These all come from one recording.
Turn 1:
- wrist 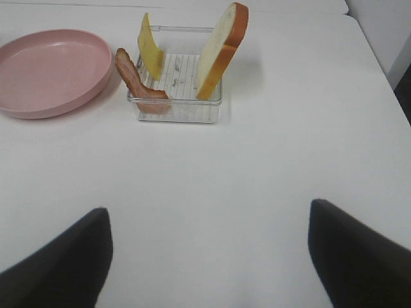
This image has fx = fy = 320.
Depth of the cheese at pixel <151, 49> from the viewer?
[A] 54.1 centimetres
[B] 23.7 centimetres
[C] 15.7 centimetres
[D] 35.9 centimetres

[A] 54.1 centimetres

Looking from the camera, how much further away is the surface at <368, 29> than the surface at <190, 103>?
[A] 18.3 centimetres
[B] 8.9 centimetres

[A] 18.3 centimetres

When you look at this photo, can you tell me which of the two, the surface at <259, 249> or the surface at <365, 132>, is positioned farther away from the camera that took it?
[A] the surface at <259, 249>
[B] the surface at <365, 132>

[B] the surface at <365, 132>

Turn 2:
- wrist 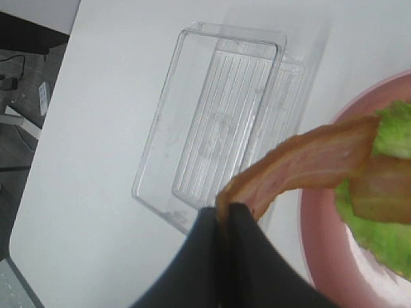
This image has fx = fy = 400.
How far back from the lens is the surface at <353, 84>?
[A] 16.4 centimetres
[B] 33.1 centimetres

[B] 33.1 centimetres

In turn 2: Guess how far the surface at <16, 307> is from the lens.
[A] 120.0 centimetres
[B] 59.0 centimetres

[A] 120.0 centimetres

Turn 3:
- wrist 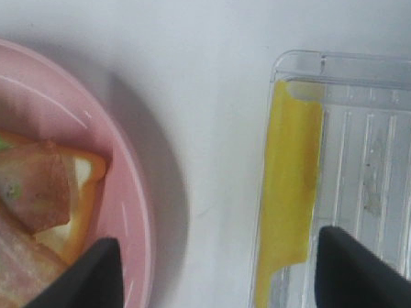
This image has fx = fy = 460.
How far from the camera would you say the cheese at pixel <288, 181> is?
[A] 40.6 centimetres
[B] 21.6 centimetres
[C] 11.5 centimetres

[B] 21.6 centimetres

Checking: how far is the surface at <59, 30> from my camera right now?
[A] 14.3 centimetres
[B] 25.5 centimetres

[B] 25.5 centimetres

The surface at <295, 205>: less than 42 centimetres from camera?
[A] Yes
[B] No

[A] Yes

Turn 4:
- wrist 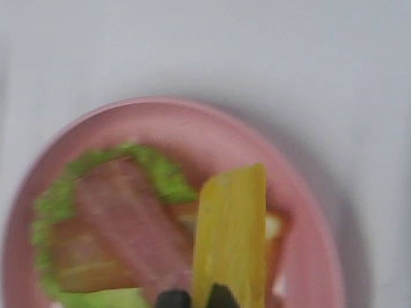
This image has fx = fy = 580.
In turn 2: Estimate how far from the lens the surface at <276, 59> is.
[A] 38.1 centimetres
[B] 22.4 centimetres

[A] 38.1 centimetres

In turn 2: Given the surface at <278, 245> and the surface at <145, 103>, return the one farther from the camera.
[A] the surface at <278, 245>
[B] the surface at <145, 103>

[B] the surface at <145, 103>

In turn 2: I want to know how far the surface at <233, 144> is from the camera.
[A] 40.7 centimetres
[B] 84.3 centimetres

[A] 40.7 centimetres

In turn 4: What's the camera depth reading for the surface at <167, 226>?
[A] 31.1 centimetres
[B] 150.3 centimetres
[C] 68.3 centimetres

[A] 31.1 centimetres

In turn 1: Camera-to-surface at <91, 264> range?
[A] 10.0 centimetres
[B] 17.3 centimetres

[A] 10.0 centimetres

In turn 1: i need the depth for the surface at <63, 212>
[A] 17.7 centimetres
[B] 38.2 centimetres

[B] 38.2 centimetres

